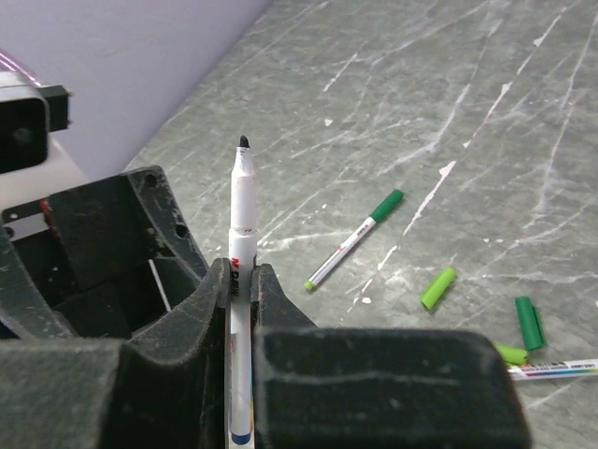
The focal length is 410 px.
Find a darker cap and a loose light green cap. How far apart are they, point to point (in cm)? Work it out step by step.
Darker cap: pixel (530, 323), depth ≈ 31.1 cm
Loose light green cap: pixel (437, 287), depth ≈ 35.8 cm
Offset across the image ≈ 5.6 cm
Depth offset = 35.8 − 31.1 = 4.7 cm
Straight-line distance = √(offset across the image² + depth offset²) = √(5.6² + 4.7²) = 7.3 cm
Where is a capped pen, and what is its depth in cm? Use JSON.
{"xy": [354, 239], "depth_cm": 42.3}
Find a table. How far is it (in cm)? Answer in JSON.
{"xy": [514, 112], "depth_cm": 42.4}
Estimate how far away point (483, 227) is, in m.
0.376
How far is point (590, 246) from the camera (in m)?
0.328
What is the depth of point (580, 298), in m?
0.313
